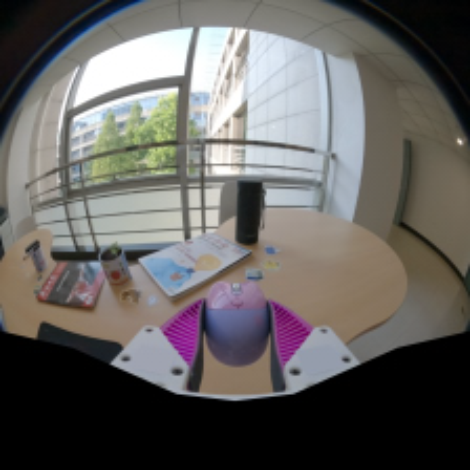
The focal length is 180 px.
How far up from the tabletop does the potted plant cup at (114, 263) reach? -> 9.3 cm.
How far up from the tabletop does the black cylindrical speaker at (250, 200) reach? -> 20.6 cm.
